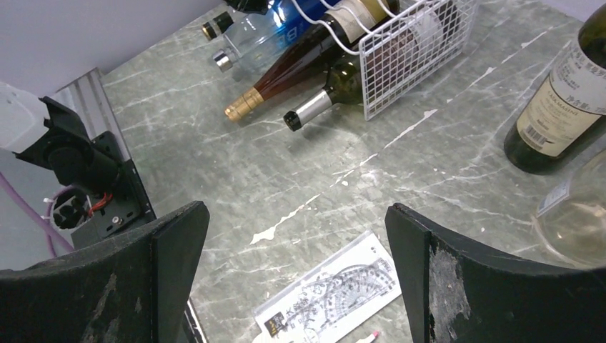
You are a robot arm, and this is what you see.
**Question:** camera to point <356, 123> distance pls
Give it in cm.
**Answer:** 47.0

**Question:** Find the distance between point <288, 52> and the camera. Give it in cm.
**Answer:** 48.8

**Question:** Depth check: which is nearer the camera, point <68, 239> or point <291, 255>?
**Answer:** point <291, 255>

**Question:** Estimate the camera's range to point <300, 165>. Give it in cm.
**Answer:** 45.7

**Question:** Give an estimate of the distance between point <68, 239> and point <356, 123>. Give it in cm.
**Answer:** 47.8

**Question:** Depth reading at point <327, 326>? Give it in cm.
**Answer:** 35.2

**Question:** How far is point <381, 87> from where the picture was taken? Give it in cm.
**Answer:** 42.7

**Question:** How far is point <381, 87> away from point <300, 165>? Give it in cm.
**Answer:** 15.8

